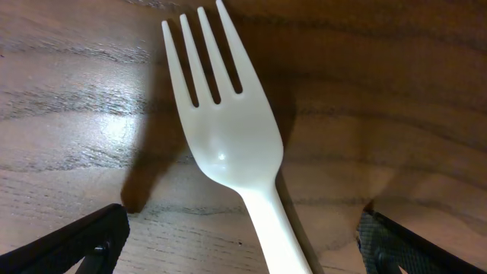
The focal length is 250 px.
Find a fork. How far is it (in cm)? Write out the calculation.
Position in the image: (230, 129)
Endpoints: (197, 162), (278, 131)
Size in pixels = √((278 − 197)² + (162 − 131)²) = 87 px
Actual size ≈ 2.5 cm
Distance from the camera = focal length × actual size ÷ size in pixels = 250 × 2.5 ÷ 87 = 7.2 cm
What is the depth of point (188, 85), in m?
0.070
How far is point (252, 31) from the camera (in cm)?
6.5
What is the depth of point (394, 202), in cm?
8.9
